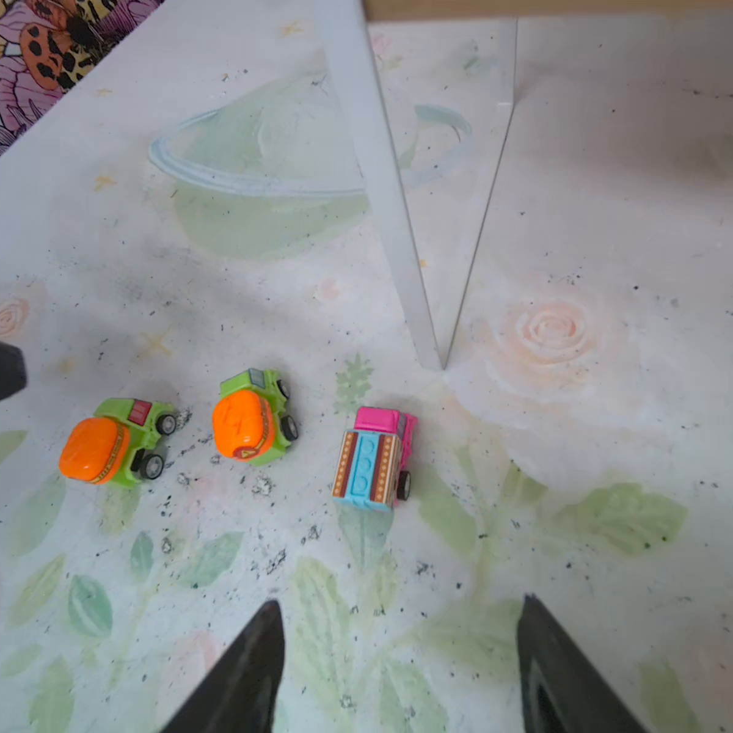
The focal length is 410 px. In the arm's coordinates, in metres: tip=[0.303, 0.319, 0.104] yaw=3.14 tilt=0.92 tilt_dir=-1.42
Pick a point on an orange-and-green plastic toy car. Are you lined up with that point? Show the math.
Orange-and-green plastic toy car: at (112, 441)
Going straight down, the gripper lands at: (440, 608)
Gap right in the image ≈ -0.157 m
Gap up in the image ≈ 0.072 m
Image right, in the arm's axes = (cos(yaw), sin(yaw)) = (cos(3.14), sin(3.14)) = (-1.000, 0.002)
Image up, in the arm's axes = (-sin(yaw), cos(yaw)) = (-0.002, -1.000)
Move = gap right × image right + gap up × image up = -0.157 × (-1.000, 0.002) + 0.072 × (-0.002, -1.000) = (0.157, -0.072) m
New position = tip + move = (0.303, 0.319) + (0.157, -0.072) = (0.460, 0.247) m
Distance to move = √(0.157² + (-0.072)²) = 0.173 m
Lined up (within 0.02 m)? 0.173 ≥ 0.02, so no
